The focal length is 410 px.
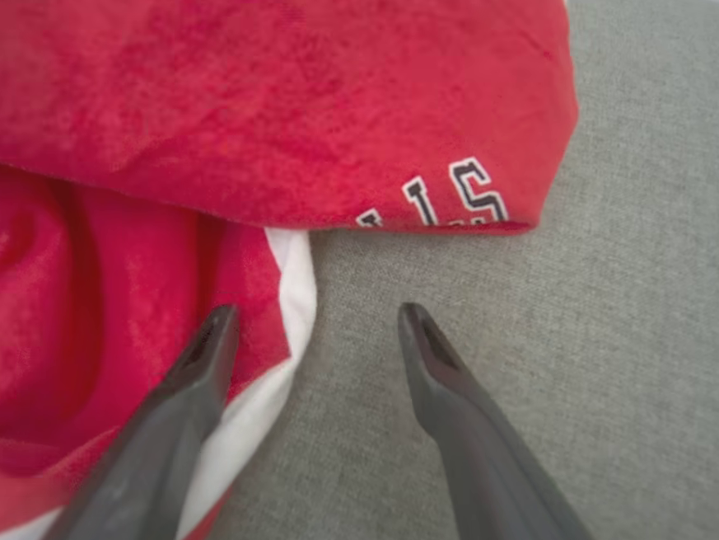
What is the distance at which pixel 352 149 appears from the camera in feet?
0.284

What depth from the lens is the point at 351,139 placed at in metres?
0.086

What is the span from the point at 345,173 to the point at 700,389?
0.102 meters

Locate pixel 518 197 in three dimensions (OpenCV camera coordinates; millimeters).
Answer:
(40, -18, 105)

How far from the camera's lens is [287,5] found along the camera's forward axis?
7.5cm

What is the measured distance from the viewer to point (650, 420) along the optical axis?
0.100m

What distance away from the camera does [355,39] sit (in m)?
0.081

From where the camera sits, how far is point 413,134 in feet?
0.294

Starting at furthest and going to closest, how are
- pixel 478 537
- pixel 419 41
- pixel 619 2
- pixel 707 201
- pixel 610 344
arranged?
pixel 619 2
pixel 707 201
pixel 610 344
pixel 419 41
pixel 478 537

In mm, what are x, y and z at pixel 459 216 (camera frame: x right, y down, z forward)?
(24, -13, 102)

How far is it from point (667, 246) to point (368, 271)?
87 millimetres

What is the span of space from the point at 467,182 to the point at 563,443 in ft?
0.213

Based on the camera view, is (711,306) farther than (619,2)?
No

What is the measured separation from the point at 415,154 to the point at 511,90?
29mm

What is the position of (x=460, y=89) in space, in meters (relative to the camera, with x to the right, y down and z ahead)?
(0.022, -0.040, 0.091)

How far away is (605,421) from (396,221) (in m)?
0.069

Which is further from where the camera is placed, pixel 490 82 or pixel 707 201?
pixel 707 201

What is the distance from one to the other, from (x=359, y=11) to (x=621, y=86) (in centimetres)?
12.3

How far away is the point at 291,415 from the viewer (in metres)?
0.098

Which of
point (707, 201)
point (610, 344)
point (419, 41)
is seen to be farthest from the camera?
point (707, 201)

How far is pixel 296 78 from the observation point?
7.8 cm

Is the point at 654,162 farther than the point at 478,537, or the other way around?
the point at 654,162

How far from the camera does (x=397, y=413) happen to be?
9.9 cm
